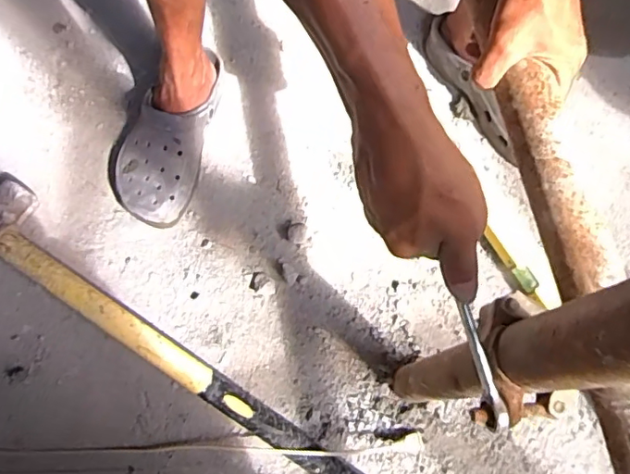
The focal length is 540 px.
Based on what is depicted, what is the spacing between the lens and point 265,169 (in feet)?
2.596

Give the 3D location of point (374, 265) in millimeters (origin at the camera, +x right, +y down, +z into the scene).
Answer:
(82, 39, 759)

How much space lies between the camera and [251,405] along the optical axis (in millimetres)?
663

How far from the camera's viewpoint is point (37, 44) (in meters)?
0.823

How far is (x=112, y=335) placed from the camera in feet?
2.215

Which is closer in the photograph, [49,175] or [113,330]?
[113,330]

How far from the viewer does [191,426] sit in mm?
673

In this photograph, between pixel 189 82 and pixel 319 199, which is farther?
pixel 319 199

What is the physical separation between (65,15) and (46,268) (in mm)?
426

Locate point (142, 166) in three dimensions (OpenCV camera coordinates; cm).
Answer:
(-23.6, -9.6, 72.8)

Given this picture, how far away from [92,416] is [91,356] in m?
0.074

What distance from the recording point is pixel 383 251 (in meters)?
0.768

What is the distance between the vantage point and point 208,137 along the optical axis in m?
0.792

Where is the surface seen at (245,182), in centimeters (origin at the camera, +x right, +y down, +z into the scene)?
(-10.2, -7.9, 78.6)

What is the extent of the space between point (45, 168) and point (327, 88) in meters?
0.436

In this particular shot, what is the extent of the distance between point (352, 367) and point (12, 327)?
0.454 meters

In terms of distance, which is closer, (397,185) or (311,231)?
(397,185)

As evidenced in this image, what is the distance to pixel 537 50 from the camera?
1.424 ft

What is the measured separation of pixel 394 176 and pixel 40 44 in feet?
2.469

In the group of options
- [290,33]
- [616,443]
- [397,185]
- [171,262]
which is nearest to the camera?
[397,185]

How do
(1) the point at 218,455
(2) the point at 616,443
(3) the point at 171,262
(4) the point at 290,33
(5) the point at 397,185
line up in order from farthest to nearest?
(4) the point at 290,33, (3) the point at 171,262, (1) the point at 218,455, (2) the point at 616,443, (5) the point at 397,185

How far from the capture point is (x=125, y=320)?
0.679 metres

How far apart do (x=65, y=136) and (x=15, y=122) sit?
0.080m
